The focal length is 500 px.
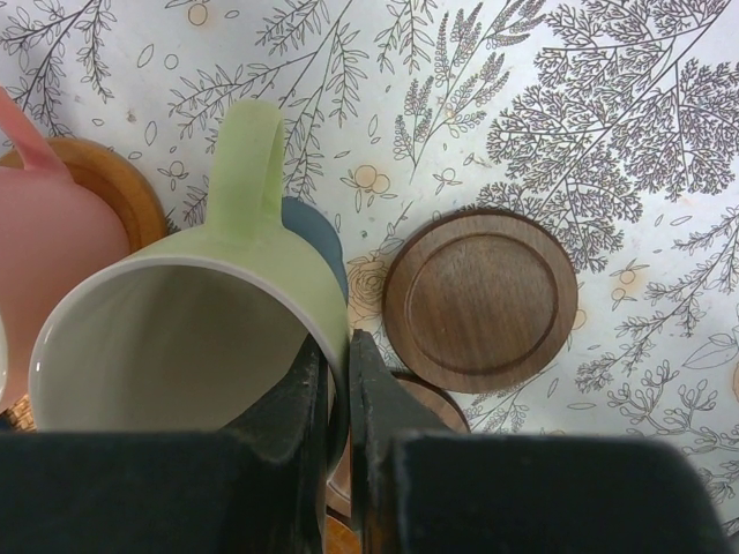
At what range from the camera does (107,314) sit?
0.13 m

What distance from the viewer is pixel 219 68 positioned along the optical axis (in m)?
0.21

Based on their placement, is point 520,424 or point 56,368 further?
point 520,424

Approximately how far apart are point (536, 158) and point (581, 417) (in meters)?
0.13

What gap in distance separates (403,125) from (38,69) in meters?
0.16

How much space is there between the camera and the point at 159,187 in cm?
22.4

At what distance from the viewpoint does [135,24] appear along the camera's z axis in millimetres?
206

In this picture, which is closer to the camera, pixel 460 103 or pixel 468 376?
pixel 460 103

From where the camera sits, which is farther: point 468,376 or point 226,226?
point 468,376

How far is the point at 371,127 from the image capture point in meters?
0.22

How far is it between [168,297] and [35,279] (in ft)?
0.12

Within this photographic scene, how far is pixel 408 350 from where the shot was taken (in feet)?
0.79

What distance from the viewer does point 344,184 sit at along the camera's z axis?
0.738 ft

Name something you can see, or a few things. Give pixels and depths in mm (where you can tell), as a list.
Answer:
- grey-blue coaster [316,237]
- tan coaster [120,185]: 217 mm

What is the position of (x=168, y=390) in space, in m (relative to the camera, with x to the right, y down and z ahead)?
(-0.066, 0.037, 0.159)

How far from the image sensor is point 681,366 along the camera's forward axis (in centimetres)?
25.1

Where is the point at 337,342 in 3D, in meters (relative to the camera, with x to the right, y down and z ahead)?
(-0.008, 0.016, 0.121)

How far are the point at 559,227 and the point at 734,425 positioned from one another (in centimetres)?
14.2
